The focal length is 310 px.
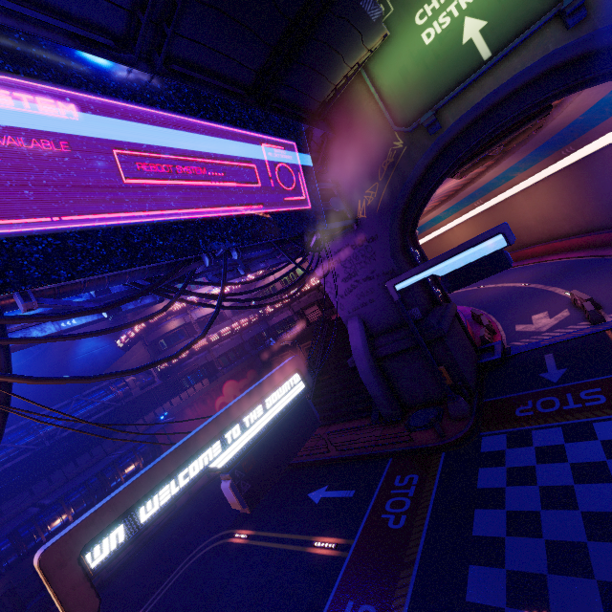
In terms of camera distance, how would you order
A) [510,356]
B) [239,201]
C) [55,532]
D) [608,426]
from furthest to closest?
[55,532]
[510,356]
[608,426]
[239,201]

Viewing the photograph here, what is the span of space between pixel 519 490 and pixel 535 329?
511 inches

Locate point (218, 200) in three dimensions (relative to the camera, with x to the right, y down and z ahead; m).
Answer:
(-2.47, -2.98, 8.62)

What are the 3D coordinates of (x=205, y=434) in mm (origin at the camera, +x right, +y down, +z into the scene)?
(-1714, 2185, 5199)

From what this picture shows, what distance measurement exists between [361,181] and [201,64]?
932 centimetres

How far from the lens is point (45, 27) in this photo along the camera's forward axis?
593cm

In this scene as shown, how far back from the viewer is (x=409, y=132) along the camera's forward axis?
44.8ft

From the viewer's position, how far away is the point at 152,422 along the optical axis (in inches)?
1022

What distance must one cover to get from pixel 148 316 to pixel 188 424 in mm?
24833

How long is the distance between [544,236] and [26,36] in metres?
42.1

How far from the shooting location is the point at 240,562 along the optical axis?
13352 mm

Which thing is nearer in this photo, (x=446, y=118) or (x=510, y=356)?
(x=446, y=118)

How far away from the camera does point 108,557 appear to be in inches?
150

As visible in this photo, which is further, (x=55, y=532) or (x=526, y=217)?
(x=526, y=217)

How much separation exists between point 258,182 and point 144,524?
925 centimetres

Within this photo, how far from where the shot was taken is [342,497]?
45.3ft

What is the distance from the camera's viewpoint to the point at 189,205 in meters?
7.83

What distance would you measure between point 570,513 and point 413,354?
9065 millimetres

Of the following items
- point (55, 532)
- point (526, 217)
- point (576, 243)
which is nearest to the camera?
point (55, 532)

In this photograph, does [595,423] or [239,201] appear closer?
[239,201]

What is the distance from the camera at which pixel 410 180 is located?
1520 cm

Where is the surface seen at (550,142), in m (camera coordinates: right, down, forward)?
(19.99, -13.34, 25.03)

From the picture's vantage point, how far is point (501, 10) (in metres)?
10.9
